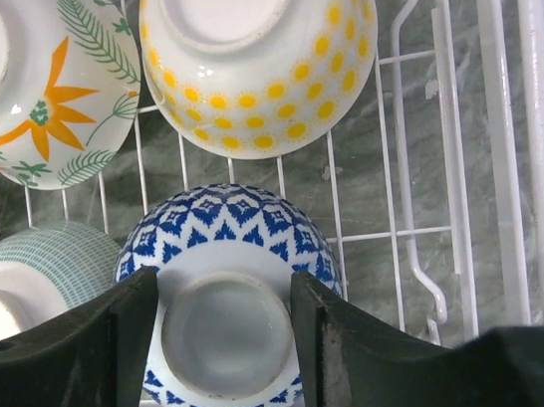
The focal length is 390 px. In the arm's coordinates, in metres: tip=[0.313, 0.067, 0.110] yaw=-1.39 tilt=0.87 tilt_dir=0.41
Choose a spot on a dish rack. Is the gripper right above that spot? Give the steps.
Dish rack: at (505, 190)
Going straight down, the gripper lands at: (231, 272)
Error right in the image ≈ 0.093 m
Error up in the image ≈ 0.031 m
Image right, in the arm's axes = (cos(yaw), sin(yaw)) = (cos(-1.39), sin(-1.39)) = (0.180, -0.984)
Image up, in the arm's axes = (-sin(yaw), cos(yaw)) = (0.984, 0.180)
Move = error right × image right + error up × image up = 0.093 × (0.180, -0.984) + 0.031 × (0.984, 0.180) = (0.047, -0.086) m
New position = tip + move = (0.313, 0.067) + (0.047, -0.086) = (0.360, -0.019) m
Length of the move = √(0.047² + (-0.086)²) = 0.098 m
Lined up (within 0.02 m)? 0.098 ≥ 0.02, so no
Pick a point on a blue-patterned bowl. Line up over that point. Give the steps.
Blue-patterned bowl: at (226, 245)
Going straight down, the gripper lands at: (231, 272)
Error right in the image ≈ -0.003 m
Error up in the image ≈ 0.010 m
Image right, in the arm's axes = (cos(yaw), sin(yaw)) = (cos(-1.39), sin(-1.39)) = (0.180, -0.984)
Image up, in the arm's axes = (-sin(yaw), cos(yaw)) = (0.984, 0.180)
Move = error right × image right + error up × image up = -0.003 × (0.180, -0.984) + 0.010 × (0.984, 0.180) = (0.009, 0.005) m
New position = tip + move = (0.313, 0.067) + (0.009, 0.005) = (0.322, 0.072) m
Length of the move = √(0.009² + 0.005²) = 0.010 m
Lined up to begin with (within 0.02 m)? 0.010 < 0.02, so yes
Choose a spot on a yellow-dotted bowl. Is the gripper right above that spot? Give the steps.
Yellow-dotted bowl: at (253, 72)
Going straight down, the gripper lands at: (231, 272)
Error right in the image ≈ 0.005 m
Error up in the image ≈ 0.078 m
Image right, in the arm's axes = (cos(yaw), sin(yaw)) = (cos(-1.39), sin(-1.39)) = (0.180, -0.984)
Image up, in the arm's axes = (-sin(yaw), cos(yaw)) = (0.984, 0.180)
Move = error right × image right + error up × image up = 0.005 × (0.180, -0.984) + 0.078 × (0.984, 0.180) = (0.078, 0.009) m
New position = tip + move = (0.313, 0.067) + (0.078, 0.009) = (0.391, 0.076) m
Length of the move = √(0.078² + 0.009²) = 0.079 m
Lined up (within 0.02 m)? 0.079 ≥ 0.02, so no
